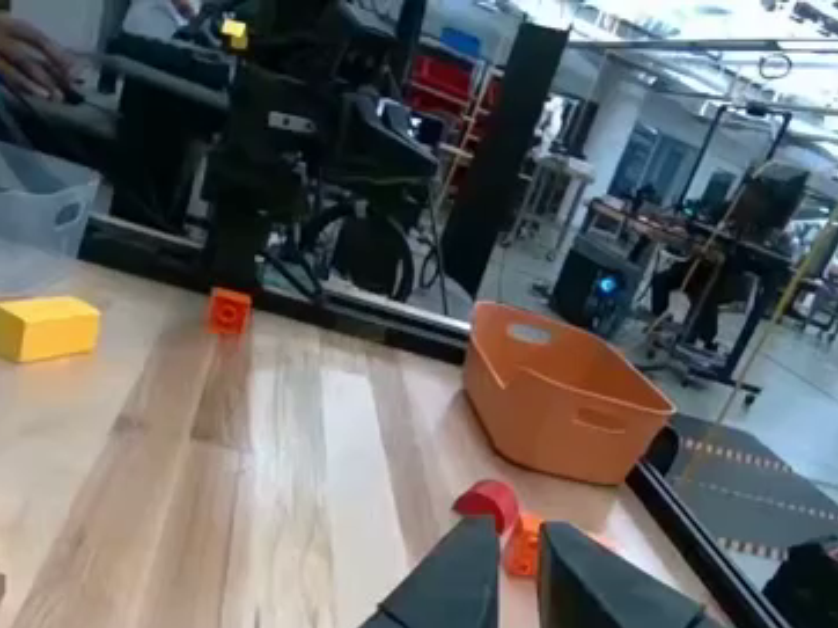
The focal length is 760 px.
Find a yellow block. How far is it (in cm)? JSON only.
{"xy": [47, 327], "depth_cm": 47.5}
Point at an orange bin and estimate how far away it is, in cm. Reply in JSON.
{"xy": [570, 409], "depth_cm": 56.9}
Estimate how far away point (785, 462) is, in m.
3.924
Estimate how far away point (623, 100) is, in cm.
496.3
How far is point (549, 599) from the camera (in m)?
0.098
